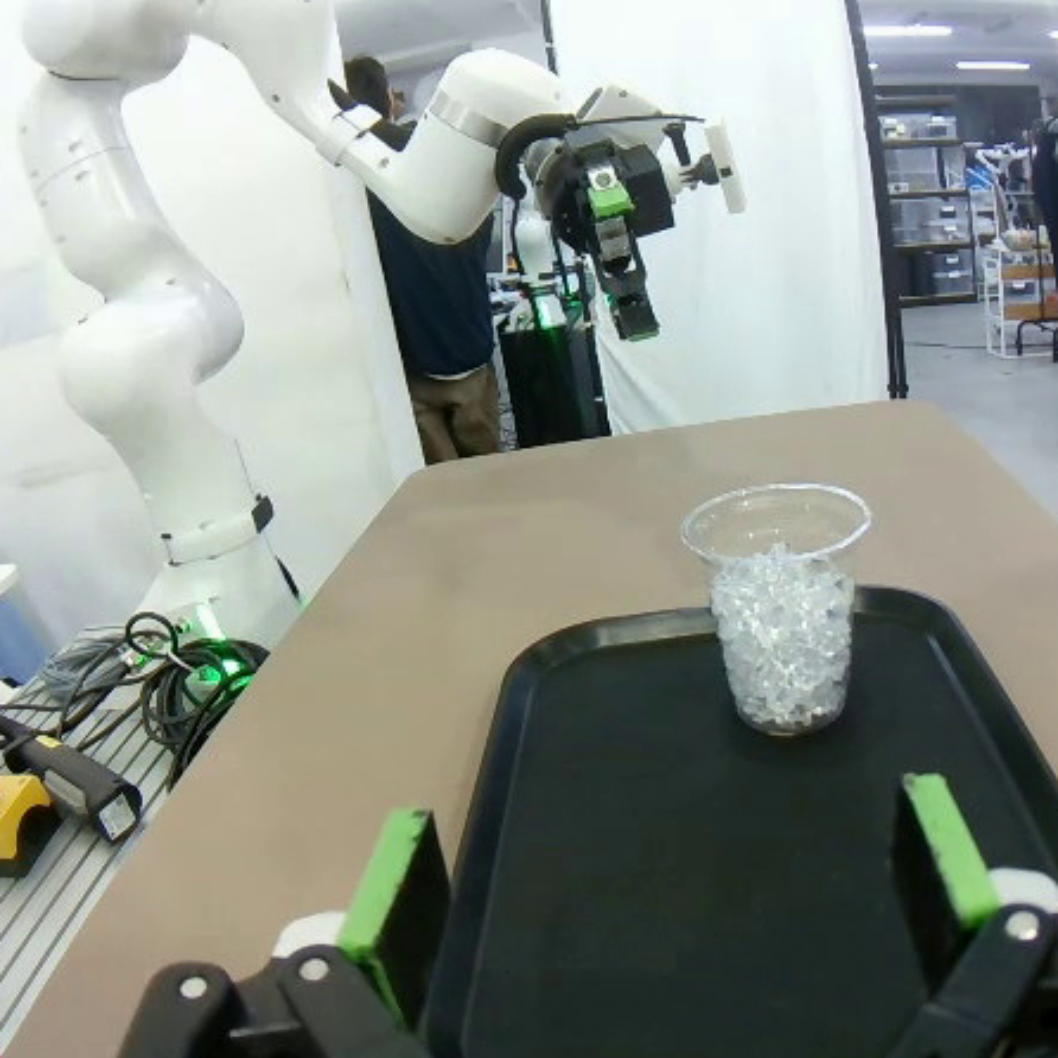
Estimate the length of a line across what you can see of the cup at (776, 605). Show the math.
Real span ≈ 12.7 cm
Edges: (776, 485), (776, 734)
Span in the image = 734 - 485 = 249 px
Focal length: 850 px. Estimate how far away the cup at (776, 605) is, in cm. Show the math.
Depth = focal length · real span / span in the image = 850 · 12.7 / 249 = 43.4 cm
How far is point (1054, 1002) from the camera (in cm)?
8.4
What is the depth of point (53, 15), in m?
0.523
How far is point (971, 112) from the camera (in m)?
5.171
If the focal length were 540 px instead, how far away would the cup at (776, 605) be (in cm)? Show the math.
Depth = focal length · real span / span in the image = 540 · 12.7 / 249 = 27.5 cm
